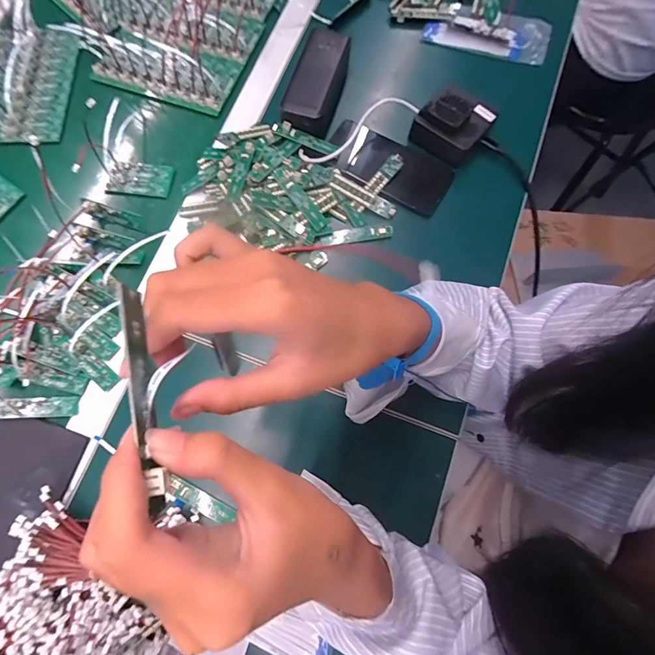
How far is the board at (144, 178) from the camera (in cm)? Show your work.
Edges: (108, 175), (172, 182)
Actual size ≈ 8.2 cm
Size in pixels = sqrt((172 - 108)^2 + (182 - 175)^2) = 64 px
Focal length ≈ 390 px
Depth = focal length * actual size / size in pixels = 390 * 8.2 / 64 = 50.0 cm
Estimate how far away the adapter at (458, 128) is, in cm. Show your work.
Edges: (469, 96), (433, 155)
Actual size ≈ 8.3 cm
Size in pixels = sqrt((469 - 433)^2 + (155 - 96)^2) = 69 px
Depth = focal length * actual size / size in pixels = 390 * 8.3 / 69 = 46.9 cm
